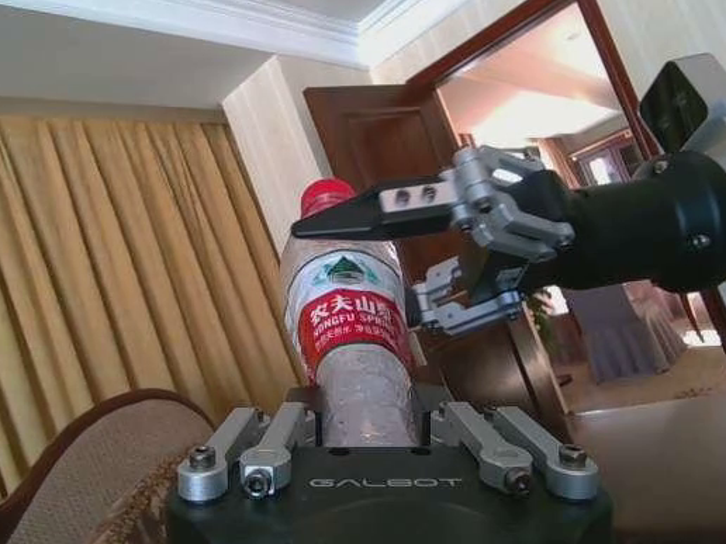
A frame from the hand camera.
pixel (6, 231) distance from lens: 216 centimetres
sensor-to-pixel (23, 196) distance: 226 centimetres
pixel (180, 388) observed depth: 249 centimetres
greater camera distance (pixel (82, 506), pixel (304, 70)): pixel (304, 70)
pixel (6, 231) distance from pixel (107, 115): 77 centimetres
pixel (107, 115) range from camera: 261 centimetres
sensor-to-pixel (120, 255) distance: 249 centimetres
